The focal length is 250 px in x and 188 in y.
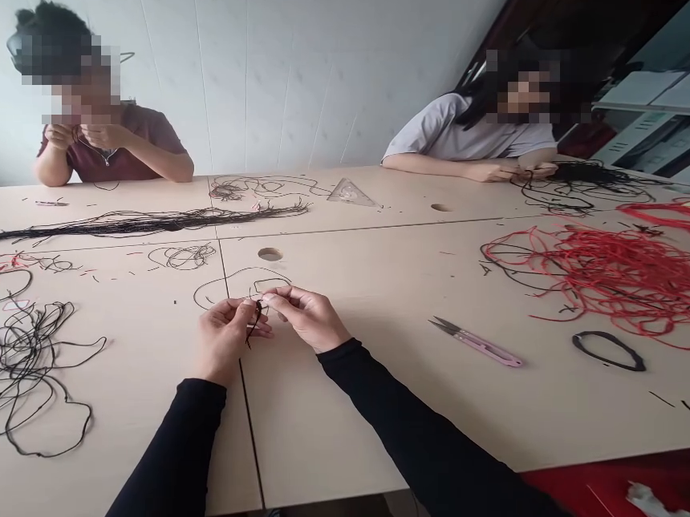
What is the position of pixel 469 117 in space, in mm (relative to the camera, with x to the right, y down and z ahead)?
(355, -593, 1052)

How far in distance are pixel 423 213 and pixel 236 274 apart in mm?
548

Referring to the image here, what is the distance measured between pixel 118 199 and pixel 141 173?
0.18 m

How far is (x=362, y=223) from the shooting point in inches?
26.96

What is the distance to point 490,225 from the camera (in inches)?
30.96

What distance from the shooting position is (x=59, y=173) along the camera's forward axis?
1.711 feet

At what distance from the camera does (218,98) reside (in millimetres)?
1358

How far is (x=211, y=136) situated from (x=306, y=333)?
1.88 m

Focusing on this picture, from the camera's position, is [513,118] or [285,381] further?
[513,118]

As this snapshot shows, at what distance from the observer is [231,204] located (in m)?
0.65

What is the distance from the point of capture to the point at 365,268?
21.03 inches

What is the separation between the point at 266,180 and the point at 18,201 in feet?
2.60

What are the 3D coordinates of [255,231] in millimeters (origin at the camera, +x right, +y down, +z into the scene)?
(-195, -83, 562)

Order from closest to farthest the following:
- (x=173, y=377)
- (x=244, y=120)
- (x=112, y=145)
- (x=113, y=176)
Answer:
(x=173, y=377)
(x=112, y=145)
(x=113, y=176)
(x=244, y=120)

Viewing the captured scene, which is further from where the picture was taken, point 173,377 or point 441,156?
point 441,156

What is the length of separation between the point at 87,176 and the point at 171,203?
1.356 feet

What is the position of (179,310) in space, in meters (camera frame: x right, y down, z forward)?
(-0.244, 0.110, 0.335)

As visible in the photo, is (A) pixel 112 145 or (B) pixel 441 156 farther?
(B) pixel 441 156

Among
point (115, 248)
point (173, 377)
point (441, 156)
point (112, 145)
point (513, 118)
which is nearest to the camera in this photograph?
point (173, 377)

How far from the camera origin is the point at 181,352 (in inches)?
11.27

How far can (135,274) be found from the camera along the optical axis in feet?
1.21

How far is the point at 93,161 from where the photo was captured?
23.02 inches

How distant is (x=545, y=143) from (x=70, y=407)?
1.55m
